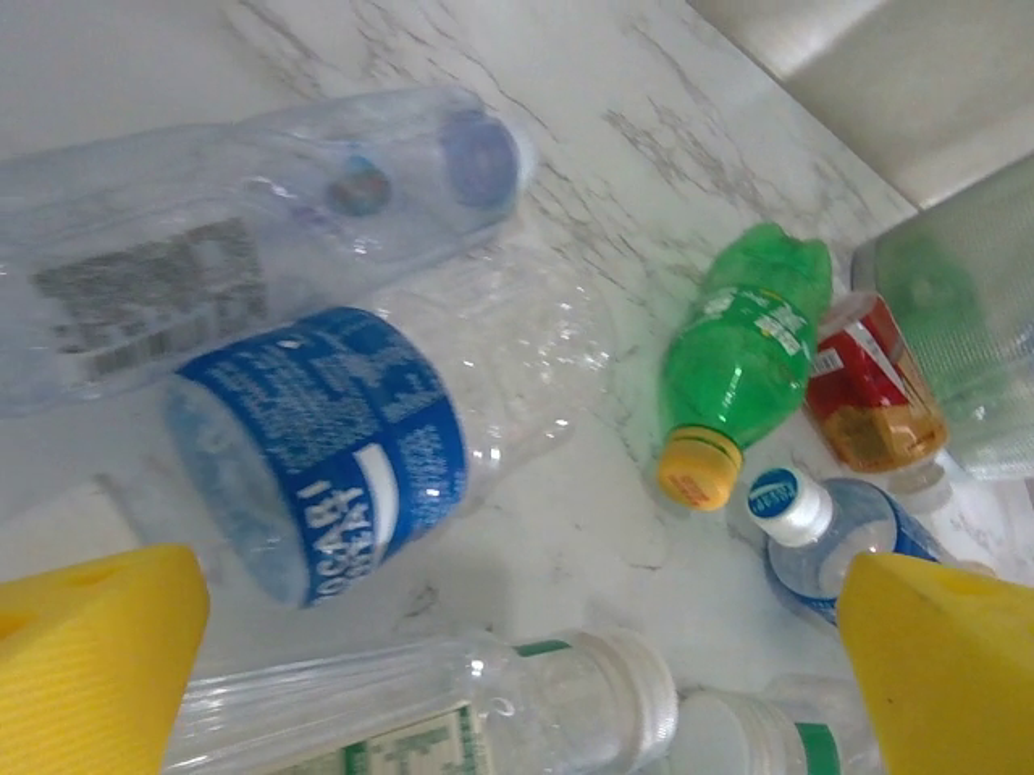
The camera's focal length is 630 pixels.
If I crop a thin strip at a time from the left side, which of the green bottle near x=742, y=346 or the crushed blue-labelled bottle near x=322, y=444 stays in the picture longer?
the green bottle
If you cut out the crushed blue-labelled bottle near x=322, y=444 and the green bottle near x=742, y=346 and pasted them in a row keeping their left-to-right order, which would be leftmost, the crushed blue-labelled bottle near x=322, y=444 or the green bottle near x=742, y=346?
the crushed blue-labelled bottle
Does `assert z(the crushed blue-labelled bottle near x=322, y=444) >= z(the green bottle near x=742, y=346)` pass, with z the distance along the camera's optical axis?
no
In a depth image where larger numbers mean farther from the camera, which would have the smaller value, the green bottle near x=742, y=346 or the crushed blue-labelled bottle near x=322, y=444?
the crushed blue-labelled bottle
